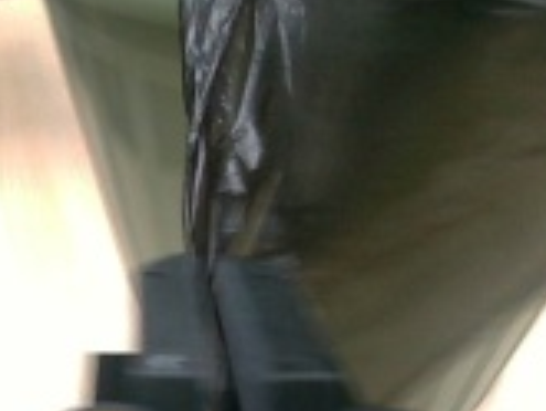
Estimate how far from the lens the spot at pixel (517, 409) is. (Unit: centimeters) Roughly 29.8 centimeters.
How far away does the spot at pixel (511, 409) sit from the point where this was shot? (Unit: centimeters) Its depth is about 29.8 centimeters.
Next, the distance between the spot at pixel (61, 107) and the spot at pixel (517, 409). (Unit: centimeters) About 30.4 centimeters apart.
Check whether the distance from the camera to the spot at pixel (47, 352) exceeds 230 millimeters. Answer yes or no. Yes.
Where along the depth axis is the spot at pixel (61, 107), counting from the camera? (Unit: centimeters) I'd say 44.2 centimeters.
